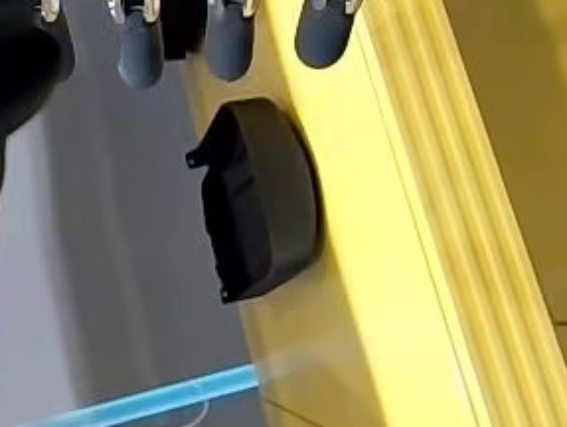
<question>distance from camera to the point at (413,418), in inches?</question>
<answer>approx. 13.6 inches</answer>
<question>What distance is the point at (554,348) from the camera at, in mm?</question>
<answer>approx. 292 millimeters</answer>
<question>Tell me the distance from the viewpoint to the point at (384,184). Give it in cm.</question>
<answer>approx. 30.7 centimeters</answer>
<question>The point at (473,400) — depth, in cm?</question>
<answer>approx. 28.7 centimeters</answer>
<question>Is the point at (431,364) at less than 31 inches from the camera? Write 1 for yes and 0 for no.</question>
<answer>1</answer>
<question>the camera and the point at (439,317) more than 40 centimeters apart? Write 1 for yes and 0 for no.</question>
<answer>0</answer>
